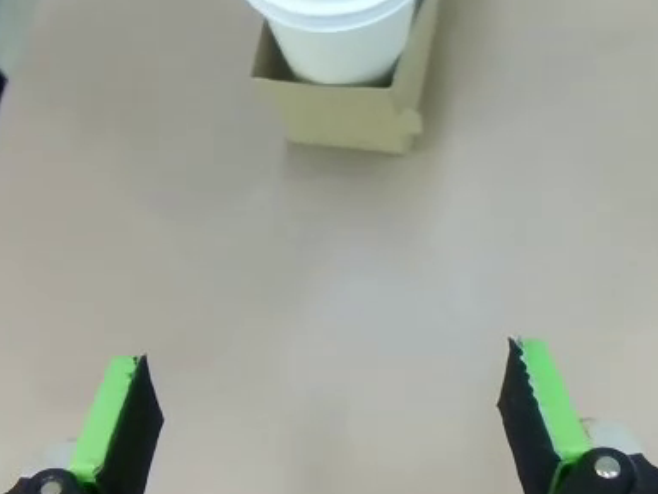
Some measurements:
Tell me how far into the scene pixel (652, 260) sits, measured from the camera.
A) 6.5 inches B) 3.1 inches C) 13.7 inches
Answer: C
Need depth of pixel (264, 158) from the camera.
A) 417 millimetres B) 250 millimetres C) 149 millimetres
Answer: A
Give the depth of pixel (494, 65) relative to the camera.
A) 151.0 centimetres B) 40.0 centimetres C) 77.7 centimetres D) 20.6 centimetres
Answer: B
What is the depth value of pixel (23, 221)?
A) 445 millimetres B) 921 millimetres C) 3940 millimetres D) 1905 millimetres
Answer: A
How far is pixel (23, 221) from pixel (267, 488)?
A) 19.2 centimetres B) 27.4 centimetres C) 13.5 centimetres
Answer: B
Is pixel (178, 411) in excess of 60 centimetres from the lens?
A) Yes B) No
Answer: B
